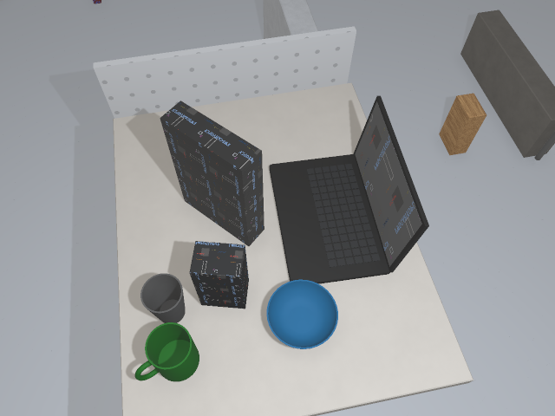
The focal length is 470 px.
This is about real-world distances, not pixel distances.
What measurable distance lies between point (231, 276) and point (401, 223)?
1.164ft

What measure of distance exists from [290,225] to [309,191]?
0.104m

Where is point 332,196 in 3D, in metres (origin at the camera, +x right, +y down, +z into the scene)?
(0.129, -0.027, 1.103)

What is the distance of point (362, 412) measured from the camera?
174.3cm

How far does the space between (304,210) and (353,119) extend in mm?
321

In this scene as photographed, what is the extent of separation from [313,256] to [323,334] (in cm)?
17.1

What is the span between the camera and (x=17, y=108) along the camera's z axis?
2.522 meters

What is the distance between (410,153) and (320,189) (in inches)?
55.40

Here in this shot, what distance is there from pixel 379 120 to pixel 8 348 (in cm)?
171.7

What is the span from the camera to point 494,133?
8.045 ft

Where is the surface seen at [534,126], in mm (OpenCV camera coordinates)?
(1216, -384, 2251)

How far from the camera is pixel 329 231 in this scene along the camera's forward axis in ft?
3.460

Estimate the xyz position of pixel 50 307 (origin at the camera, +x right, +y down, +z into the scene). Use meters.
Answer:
(-0.949, 0.416, 1.940)

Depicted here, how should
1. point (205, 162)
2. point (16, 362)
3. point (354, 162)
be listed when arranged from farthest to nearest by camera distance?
1. point (16, 362)
2. point (354, 162)
3. point (205, 162)

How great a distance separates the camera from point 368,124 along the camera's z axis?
1.060 metres

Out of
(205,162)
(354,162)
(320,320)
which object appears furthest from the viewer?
(354,162)

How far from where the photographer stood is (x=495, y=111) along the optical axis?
252.8 cm

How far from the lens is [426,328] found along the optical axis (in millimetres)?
955

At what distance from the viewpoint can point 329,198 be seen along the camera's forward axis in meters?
1.102

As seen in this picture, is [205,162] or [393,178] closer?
[205,162]

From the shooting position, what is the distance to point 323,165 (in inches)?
45.35

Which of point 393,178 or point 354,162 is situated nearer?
point 393,178
